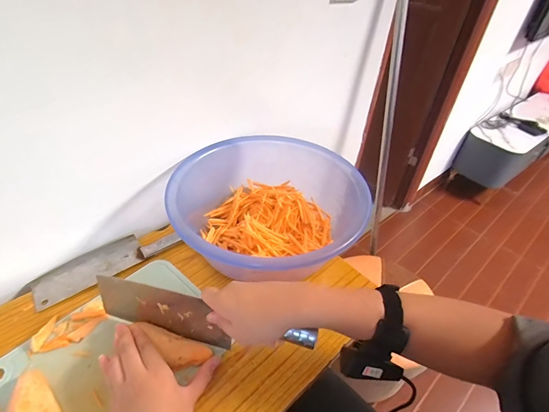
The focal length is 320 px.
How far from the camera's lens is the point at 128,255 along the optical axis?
578 mm

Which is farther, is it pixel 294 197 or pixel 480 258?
pixel 480 258

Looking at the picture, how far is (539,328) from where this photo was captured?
336mm

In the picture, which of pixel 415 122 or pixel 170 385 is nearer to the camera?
pixel 170 385

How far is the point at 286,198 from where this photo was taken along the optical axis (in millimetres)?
627

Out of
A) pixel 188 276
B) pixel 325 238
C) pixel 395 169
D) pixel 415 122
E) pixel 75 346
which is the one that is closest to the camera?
pixel 75 346

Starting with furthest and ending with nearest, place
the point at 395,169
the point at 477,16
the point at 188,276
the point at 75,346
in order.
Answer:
the point at 395,169
the point at 477,16
the point at 188,276
the point at 75,346

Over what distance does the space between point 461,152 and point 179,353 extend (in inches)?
86.64

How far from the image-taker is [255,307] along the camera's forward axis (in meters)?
0.375

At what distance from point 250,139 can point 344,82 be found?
0.332 meters

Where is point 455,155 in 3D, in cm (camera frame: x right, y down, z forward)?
(119.3, -33.5, 210.5)

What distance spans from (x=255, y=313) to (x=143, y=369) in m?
0.156

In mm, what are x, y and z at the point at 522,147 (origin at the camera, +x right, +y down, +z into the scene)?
(1421, -338, 1836)

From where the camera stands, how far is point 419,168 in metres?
1.830

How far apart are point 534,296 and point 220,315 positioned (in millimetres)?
1943

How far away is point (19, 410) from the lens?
0.363 m

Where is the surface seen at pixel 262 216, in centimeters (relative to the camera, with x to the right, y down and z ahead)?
(-2.4, 2.0, 61.8)

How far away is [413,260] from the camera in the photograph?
191.8cm

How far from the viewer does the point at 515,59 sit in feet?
6.097

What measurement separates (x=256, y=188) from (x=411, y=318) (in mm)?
427

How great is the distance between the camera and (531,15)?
1689 mm

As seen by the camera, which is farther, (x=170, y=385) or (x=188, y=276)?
(x=188, y=276)

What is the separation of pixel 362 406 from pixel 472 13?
151.6cm
